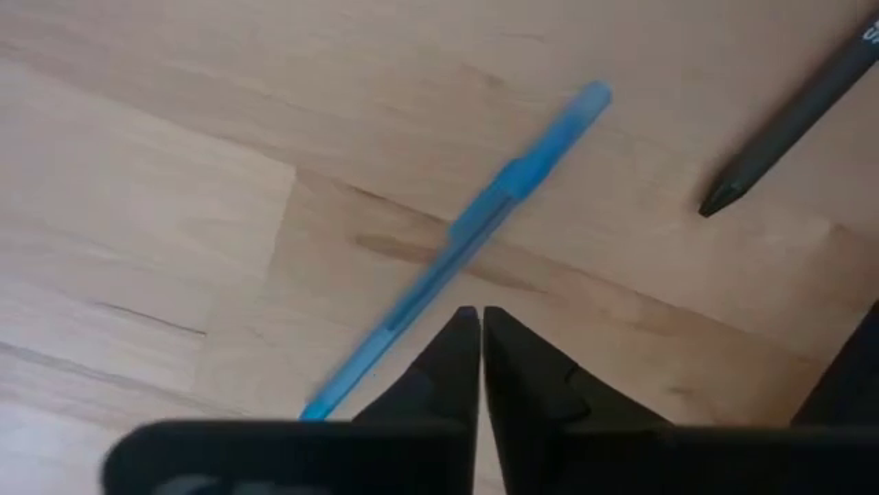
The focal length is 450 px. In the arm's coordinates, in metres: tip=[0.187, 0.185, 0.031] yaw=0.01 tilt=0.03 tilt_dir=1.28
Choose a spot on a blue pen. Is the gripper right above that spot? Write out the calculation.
Blue pen: pixel (460, 248)
Spot straight below the gripper: (470, 261)
Error right in the picture: about -0.003 m
Error up in the picture: about 0.005 m
Picture right, in the arm's axes = (cos(yaw), sin(yaw)) = (cos(0.01), sin(0.01)) = (1.000, 0.010)
Picture up, in the arm's axes = (-sin(yaw), cos(yaw)) = (-0.010, 1.000)
Move = error right * picture right + error up * picture up = -0.003 * (1.000, 0.010) + 0.005 * (-0.010, 1.000) = (-0.003, 0.005) m
Goal = tip + move = (0.187, 0.185) + (-0.003, 0.005) = (0.184, 0.190) m
Distance to move = sqrt((-0.003)^2 + 0.005^2) = 0.006 m
Lined up (within 0.02 m)? 0.006 < 0.02, so yes
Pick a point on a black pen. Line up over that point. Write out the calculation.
Black pen: pixel (797, 117)
Spot straight below the gripper: (470, 261)
Error right in the picture: about 0.095 m
Error up in the picture: about 0.047 m
Picture right, in the arm's axes = (cos(yaw), sin(yaw)) = (cos(0.01), sin(0.01)) = (1.000, 0.010)
Picture up, in the arm's axes = (-sin(yaw), cos(yaw)) = (-0.010, 1.000)
Move = error right * picture right + error up * picture up = 0.095 * (1.000, 0.010) + 0.047 * (-0.010, 1.000) = (0.095, 0.048) m
Goal = tip + move = (0.187, 0.185) + (0.095, 0.048) = (0.282, 0.233) m
Distance to move = sqrt(0.095^2 + 0.048^2) = 0.106 m
Lined up before moving (within 0.02 m)? 0.106 >= 0.02, so no
